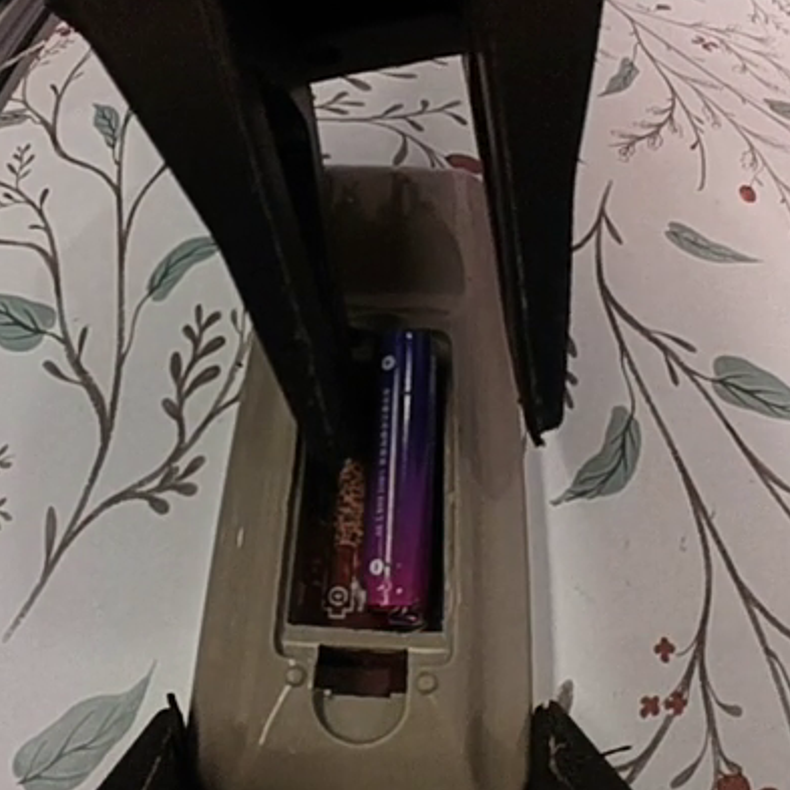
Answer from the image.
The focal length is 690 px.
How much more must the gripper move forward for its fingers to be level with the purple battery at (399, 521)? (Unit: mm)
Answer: 17 mm
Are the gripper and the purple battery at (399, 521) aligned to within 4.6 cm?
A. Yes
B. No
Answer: A.
